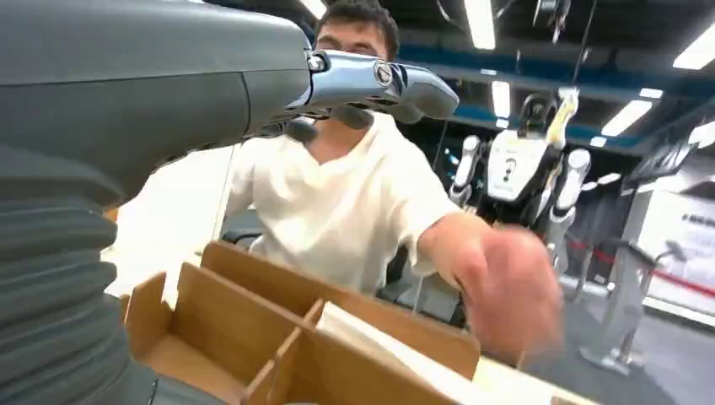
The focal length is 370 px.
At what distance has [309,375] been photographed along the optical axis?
200 millimetres

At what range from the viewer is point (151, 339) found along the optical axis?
8.91 inches

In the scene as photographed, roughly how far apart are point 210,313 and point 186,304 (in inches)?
0.85

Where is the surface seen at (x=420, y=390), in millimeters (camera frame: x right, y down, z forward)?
(31, 89, 175)

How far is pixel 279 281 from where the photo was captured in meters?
0.236

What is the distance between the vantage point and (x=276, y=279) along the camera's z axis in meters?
0.237

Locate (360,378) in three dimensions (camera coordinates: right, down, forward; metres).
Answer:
(0.002, 0.089, 0.187)

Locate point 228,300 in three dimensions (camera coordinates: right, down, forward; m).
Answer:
(-0.077, 0.058, 0.222)

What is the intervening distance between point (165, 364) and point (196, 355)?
0.019 meters

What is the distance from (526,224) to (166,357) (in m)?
1.871

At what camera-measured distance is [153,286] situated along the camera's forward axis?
0.216m

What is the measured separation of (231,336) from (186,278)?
5.0cm

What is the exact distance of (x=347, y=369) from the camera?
18.9 centimetres

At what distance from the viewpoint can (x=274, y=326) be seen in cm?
20.8

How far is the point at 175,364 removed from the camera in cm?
22.2

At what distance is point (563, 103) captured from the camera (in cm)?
179.7
